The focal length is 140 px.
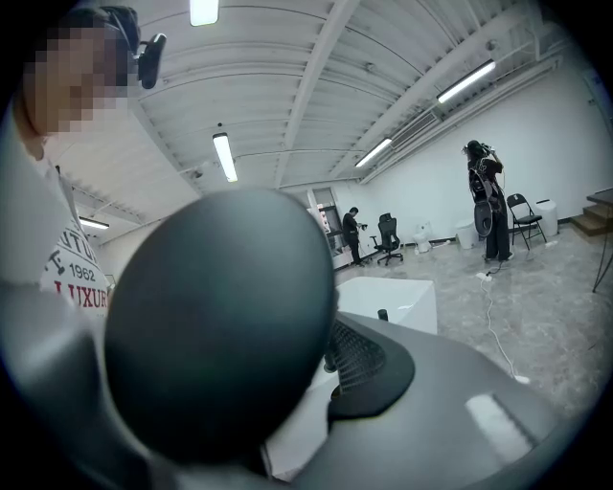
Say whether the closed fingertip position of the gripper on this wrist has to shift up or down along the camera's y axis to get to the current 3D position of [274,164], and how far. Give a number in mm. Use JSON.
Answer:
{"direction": "up", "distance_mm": 1728}

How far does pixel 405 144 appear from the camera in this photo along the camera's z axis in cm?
268.0

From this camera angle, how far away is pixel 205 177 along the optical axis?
92.75 inches

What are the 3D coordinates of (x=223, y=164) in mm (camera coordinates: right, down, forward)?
(-1317, -1162, 1834)

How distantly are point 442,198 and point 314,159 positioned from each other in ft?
10.524

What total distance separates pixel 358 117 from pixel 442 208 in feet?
9.092

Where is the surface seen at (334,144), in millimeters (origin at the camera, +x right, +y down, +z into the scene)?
(517, -2092, 2783)

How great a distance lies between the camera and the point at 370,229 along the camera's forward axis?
4.479 metres

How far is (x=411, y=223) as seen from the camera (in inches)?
141.71

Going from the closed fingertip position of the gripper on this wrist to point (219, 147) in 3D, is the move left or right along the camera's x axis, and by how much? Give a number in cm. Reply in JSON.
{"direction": "left", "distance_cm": 117.2}

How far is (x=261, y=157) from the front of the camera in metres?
2.492

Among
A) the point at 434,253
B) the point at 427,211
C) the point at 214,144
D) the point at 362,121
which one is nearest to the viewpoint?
the point at 214,144

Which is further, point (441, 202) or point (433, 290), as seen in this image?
point (441, 202)

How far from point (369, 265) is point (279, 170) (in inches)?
124.66

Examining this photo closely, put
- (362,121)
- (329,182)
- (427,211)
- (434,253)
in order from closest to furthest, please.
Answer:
(362,121), (434,253), (427,211), (329,182)

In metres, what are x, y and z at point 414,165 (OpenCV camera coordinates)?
(2.665, -1.963, 3.004)

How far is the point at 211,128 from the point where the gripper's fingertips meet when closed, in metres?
2.428

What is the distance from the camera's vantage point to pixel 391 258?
344.6cm

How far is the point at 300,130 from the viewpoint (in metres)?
2.090

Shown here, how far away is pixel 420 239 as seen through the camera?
298.7 centimetres

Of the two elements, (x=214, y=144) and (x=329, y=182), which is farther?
(x=329, y=182)

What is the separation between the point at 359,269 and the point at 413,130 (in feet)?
11.359

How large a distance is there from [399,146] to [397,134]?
1.687 feet

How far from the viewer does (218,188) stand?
2.912 m

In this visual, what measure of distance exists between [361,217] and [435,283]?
316.7 centimetres

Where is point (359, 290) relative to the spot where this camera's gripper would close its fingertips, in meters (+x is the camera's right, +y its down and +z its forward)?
(0.461, 0.410, 1.164)
